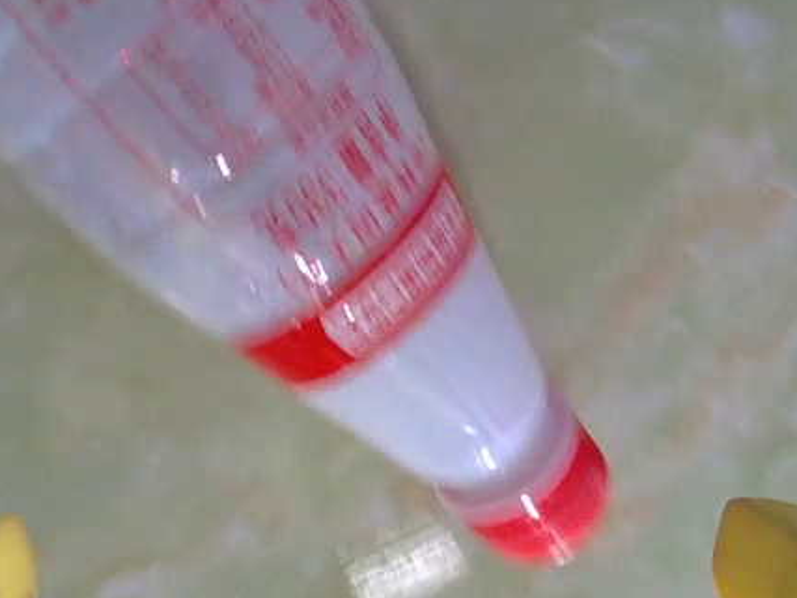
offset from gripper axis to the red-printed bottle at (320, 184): 0.007 metres to the left and 0.042 metres up
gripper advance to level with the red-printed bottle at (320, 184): 0.019 metres
